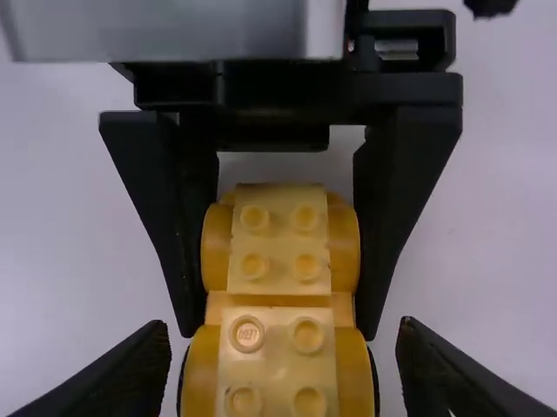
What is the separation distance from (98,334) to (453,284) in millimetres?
148

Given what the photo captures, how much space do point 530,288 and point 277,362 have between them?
118 millimetres

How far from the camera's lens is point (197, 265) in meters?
0.112

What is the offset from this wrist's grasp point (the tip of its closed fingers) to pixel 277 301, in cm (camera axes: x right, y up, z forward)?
(-0.1, 0.8, 0.7)

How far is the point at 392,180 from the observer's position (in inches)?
3.78

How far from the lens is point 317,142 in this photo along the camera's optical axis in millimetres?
136

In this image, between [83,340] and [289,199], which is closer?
[289,199]

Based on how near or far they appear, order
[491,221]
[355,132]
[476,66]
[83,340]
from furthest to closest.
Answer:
[476,66]
[355,132]
[491,221]
[83,340]

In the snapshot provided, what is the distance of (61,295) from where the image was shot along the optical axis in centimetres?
14.5

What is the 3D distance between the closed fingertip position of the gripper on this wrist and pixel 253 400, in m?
0.017

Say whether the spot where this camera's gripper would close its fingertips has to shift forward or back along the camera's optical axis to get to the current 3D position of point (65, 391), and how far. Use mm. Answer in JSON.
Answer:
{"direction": "back", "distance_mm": 36}

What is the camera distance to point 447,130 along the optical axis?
90mm

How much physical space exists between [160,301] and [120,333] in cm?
1.9

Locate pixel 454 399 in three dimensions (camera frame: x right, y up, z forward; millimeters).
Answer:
(33, -36, 64)

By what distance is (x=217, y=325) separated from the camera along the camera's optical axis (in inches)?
4.00

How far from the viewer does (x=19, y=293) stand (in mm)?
146

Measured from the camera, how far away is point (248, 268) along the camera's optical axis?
0.104 m

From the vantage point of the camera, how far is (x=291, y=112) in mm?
95

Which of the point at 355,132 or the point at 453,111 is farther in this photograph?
the point at 355,132

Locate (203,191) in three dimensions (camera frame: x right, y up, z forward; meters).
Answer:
(-0.027, 0.007, 0.121)

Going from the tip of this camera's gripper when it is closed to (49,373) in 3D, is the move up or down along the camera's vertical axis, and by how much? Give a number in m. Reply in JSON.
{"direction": "down", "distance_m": 0.028}

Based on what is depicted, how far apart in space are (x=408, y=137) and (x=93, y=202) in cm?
14.8

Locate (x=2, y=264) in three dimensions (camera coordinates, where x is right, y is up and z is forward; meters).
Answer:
(-0.125, -0.024, 0.153)

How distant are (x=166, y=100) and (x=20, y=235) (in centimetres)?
11.7

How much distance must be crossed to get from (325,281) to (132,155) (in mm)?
67

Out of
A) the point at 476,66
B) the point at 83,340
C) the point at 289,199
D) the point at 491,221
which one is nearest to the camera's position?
the point at 289,199
